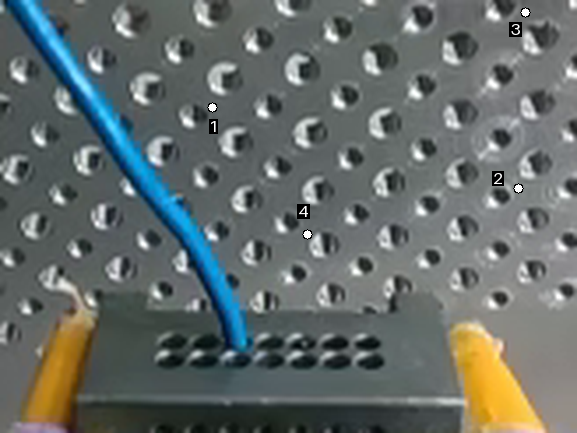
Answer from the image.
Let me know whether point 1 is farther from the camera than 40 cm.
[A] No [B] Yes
[A] No
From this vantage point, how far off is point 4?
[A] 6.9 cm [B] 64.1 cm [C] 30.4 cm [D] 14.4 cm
[C] 30.4 cm
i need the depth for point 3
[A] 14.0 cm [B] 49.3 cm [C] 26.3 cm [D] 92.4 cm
[C] 26.3 cm
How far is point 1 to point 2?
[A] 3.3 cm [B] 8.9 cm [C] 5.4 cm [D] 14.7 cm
[B] 8.9 cm
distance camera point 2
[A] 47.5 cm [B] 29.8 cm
[B] 29.8 cm
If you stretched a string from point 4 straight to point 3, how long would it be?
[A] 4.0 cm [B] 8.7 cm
[B] 8.7 cm
